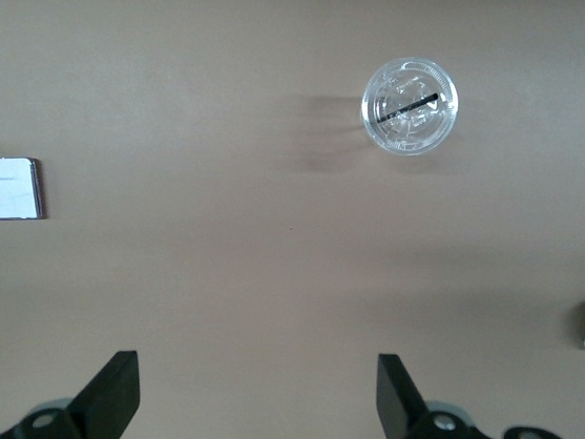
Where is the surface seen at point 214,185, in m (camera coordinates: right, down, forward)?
(-0.109, -0.048, 0.573)

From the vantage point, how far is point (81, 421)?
113mm

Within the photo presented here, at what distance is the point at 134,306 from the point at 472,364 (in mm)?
512

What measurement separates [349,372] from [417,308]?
14.1cm

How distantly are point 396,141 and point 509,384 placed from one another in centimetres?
43.8

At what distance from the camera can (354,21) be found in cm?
53.4

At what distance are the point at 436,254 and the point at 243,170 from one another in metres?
0.30

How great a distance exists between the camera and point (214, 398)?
0.62 m

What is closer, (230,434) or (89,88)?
(89,88)

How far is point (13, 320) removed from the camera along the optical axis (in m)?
0.61

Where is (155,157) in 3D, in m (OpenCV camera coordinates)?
(-0.192, -0.088, 0.567)

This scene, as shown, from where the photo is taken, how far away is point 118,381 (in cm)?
13.1

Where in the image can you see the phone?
(11, 188)

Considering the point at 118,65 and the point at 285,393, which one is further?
the point at 285,393

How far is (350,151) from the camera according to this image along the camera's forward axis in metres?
0.56

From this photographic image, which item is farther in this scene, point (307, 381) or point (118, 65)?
point (307, 381)

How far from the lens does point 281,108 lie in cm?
55.4

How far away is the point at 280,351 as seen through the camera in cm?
61.1
